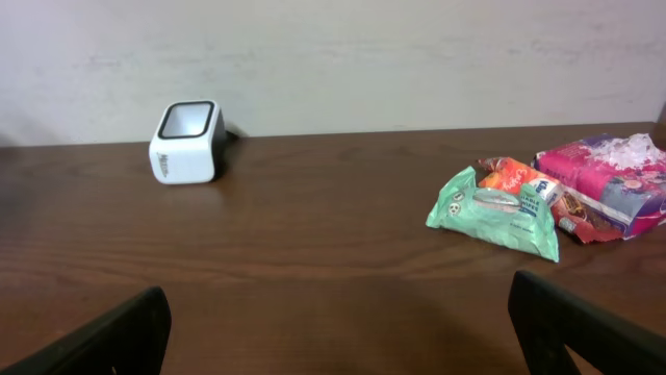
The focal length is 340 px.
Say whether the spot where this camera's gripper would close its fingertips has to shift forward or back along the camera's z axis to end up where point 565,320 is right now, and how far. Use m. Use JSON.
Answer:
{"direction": "back", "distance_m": 0.022}

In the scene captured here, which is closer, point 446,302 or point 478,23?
point 446,302

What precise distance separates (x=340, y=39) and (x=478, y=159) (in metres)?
0.278

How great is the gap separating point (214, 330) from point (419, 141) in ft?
1.413

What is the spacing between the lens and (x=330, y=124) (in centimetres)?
60.5

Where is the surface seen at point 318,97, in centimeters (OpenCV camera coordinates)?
(-1.9, -15.2, 57.9)

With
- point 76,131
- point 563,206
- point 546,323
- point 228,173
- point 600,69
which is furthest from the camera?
point 76,131

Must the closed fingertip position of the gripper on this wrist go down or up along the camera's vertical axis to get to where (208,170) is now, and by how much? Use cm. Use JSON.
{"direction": "up", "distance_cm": 5.7}

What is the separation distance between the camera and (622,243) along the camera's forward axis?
1.104ft

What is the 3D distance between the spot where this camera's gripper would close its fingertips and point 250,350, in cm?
20.0

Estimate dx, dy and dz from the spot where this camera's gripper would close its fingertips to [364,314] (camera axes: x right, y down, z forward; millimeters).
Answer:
(29, 72, 188)

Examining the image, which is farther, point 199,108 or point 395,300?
point 199,108

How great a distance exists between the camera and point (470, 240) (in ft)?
1.162

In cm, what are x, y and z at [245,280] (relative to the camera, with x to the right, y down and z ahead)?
(-8.1, 9.0, 32.3)

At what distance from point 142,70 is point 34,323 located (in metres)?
0.417

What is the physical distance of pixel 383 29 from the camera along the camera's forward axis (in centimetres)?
52.2

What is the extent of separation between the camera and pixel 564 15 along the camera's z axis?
507 mm

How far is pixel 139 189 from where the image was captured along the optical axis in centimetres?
48.3

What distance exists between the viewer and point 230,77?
56.5cm

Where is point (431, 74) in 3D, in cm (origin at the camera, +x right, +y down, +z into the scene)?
(16.7, -18.4, 55.5)

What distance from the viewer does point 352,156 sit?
0.534 m

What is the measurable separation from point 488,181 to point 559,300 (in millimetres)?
359

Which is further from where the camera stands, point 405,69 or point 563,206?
point 405,69

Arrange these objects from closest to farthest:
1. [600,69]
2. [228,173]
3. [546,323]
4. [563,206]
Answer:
[546,323], [563,206], [228,173], [600,69]

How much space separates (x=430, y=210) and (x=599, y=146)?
0.700 ft

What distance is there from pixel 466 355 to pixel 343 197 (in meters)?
0.234

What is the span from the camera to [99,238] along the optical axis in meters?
0.391
